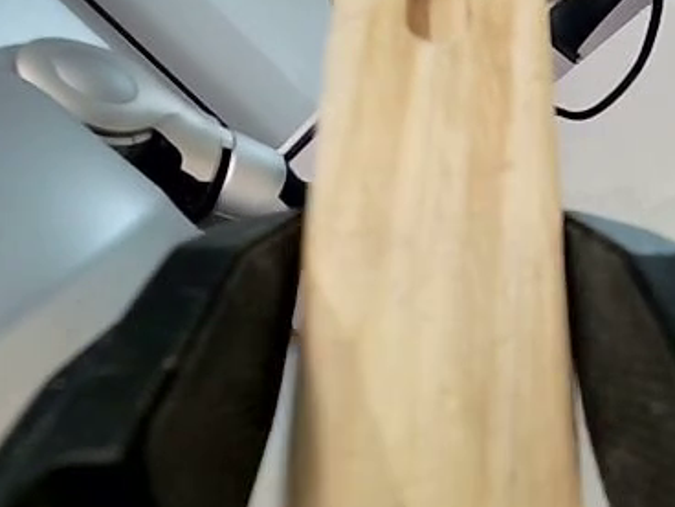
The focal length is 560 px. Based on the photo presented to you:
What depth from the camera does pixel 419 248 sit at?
83mm

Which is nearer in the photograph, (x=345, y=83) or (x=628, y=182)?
(x=345, y=83)

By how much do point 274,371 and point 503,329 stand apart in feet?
0.11

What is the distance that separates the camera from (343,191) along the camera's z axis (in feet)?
0.29

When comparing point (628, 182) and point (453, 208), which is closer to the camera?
point (453, 208)

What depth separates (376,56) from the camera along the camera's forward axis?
9.6cm

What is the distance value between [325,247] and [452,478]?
3.7 centimetres

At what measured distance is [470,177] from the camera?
0.281 ft

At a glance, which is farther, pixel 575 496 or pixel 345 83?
pixel 345 83

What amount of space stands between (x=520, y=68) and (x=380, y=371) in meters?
0.06

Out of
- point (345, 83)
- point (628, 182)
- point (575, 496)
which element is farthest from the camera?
point (628, 182)

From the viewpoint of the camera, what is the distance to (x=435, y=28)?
0.10 m

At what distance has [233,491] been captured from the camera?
75 mm

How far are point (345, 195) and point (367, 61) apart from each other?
0.085 ft

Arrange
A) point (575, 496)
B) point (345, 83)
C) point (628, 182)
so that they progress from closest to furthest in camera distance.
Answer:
point (575, 496) < point (345, 83) < point (628, 182)

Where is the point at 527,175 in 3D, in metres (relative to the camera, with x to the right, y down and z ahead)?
(0.030, -0.012, 0.084)

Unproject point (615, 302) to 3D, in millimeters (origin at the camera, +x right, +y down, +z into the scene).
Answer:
(36, 6, 69)

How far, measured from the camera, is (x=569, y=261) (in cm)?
8.4

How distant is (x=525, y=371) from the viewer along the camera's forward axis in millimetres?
75

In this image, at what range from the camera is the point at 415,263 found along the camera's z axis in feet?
0.27

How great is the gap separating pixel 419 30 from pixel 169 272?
2.50 inches

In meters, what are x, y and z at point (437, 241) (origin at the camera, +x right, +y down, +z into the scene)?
(0.015, -0.002, 0.083)
